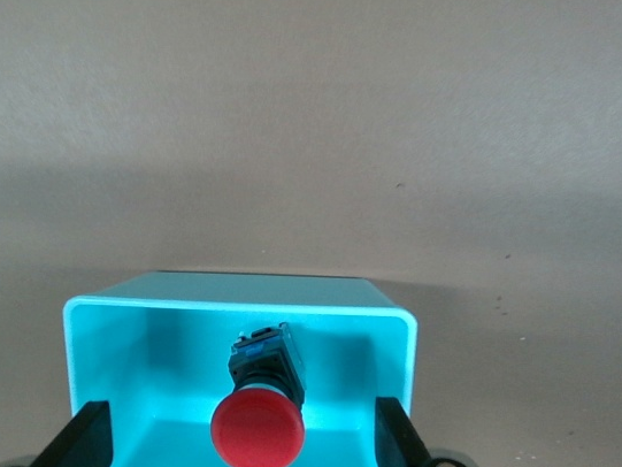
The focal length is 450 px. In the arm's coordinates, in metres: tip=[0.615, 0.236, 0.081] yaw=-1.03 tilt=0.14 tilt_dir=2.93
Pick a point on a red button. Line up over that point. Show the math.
Red button: at (259, 431)
Going straight down, the gripper lands at: (252, 385)
Offset right in the picture: about 0.003 m
Offset up in the picture: about -0.016 m
Picture right, in the arm's axes = (cos(yaw), sin(yaw)) = (cos(-1.03), sin(-1.03)) = (0.515, -0.857)
Picture up, in the arm's axes = (-sin(yaw), cos(yaw)) = (0.857, 0.515)
Move = offset right * picture right + offset up * picture up = 0.003 * (0.515, -0.857) + (-0.016) * (0.857, 0.515) = (-0.012, -0.011) m
Goal = tip + move = (0.615, 0.236) + (-0.012, -0.011) = (0.603, 0.225) m
Length of the move = sqrt((-0.012)^2 + (-0.011)^2) = 0.016 m
Lined up already (within 0.02 m)? 0.016 < 0.02, so yes
